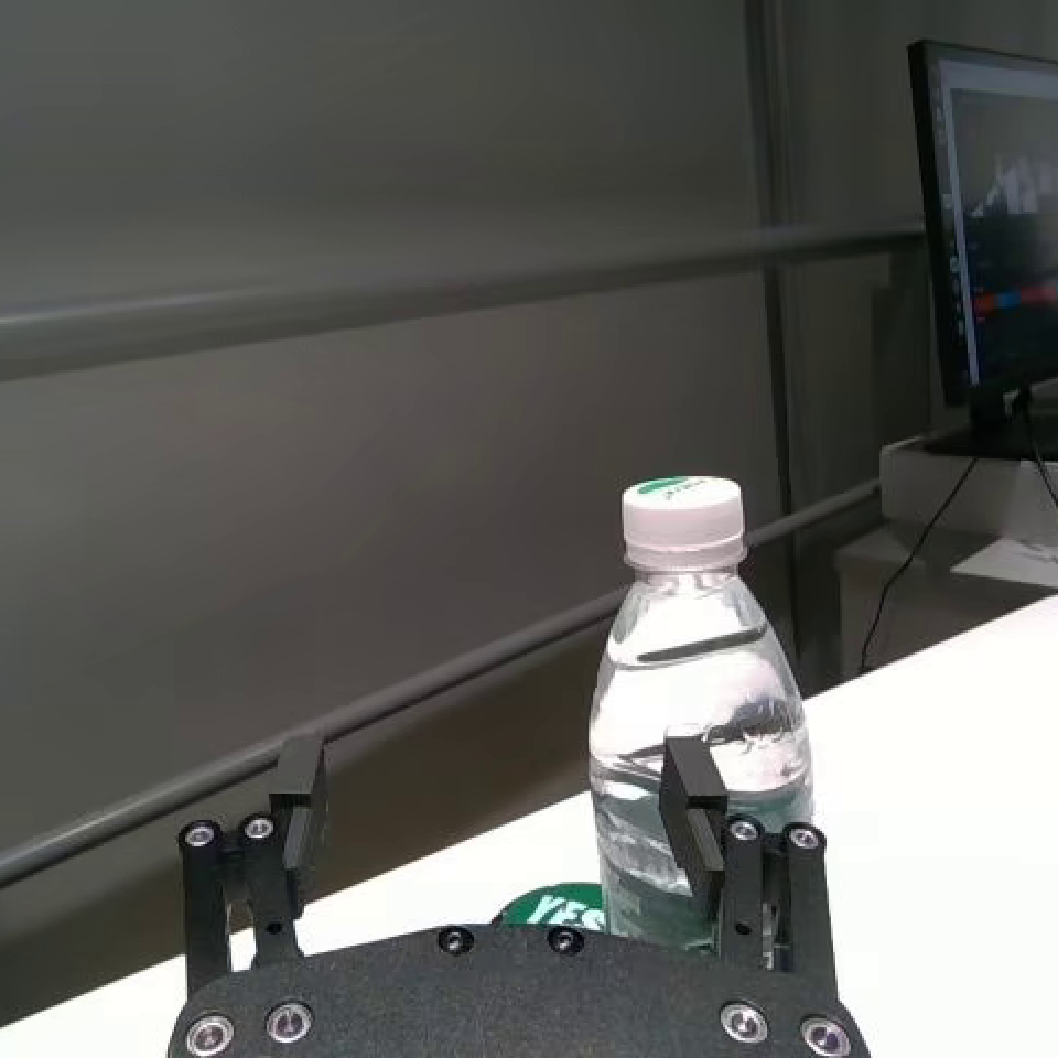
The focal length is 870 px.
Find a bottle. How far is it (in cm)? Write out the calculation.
Pixel: (693, 660)
Edge pixels: (592, 717), (801, 706)
Apparent size = sqrt((801 - 592)^2 + (717 - 706)^2) = 209 px
Physical size ≈ 5.6 cm
Depth = focal length * physical size / apparent size = 870 * 5.6 / 209 = 23.3 cm
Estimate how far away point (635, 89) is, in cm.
106.7
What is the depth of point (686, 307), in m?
1.16
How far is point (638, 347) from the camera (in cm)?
111.6
